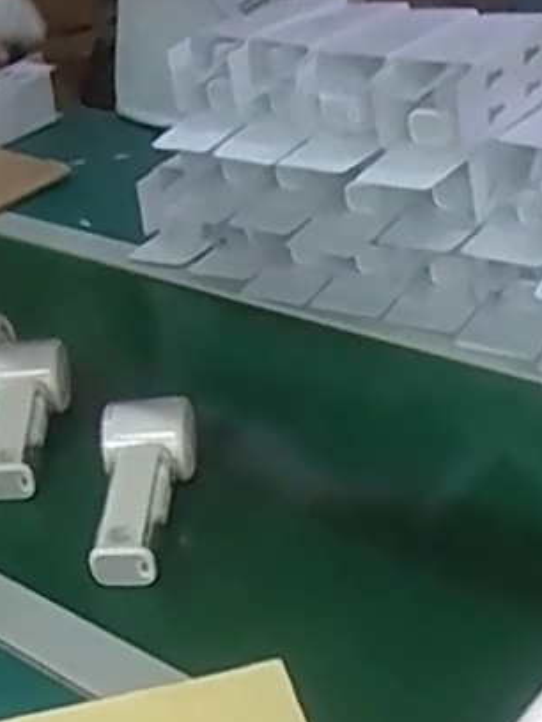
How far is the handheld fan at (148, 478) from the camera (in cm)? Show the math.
Opposite edges: (153, 398), (137, 587)
Physical size ≈ 12.6 cm
Size in the image = √((153 − 137)² + (587 − 398)²) = 190 px
Focal length ≈ 1120 px
Distance from the camera = focal length × physical size ÷ size in the image = 1120 × 12.6 ÷ 190 = 74.3 cm
